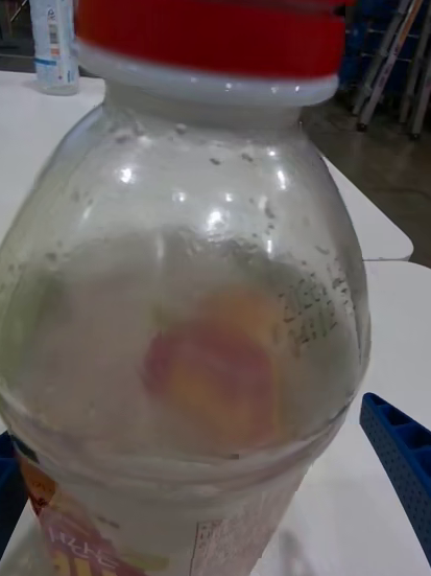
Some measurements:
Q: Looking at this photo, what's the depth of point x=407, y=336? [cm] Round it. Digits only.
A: 30
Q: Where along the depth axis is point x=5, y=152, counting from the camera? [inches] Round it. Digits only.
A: 17
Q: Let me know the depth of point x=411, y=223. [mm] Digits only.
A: 2175
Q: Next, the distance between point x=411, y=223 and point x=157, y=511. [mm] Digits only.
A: 2388
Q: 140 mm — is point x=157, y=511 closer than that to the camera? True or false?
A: True
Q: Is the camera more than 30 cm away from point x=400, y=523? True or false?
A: False
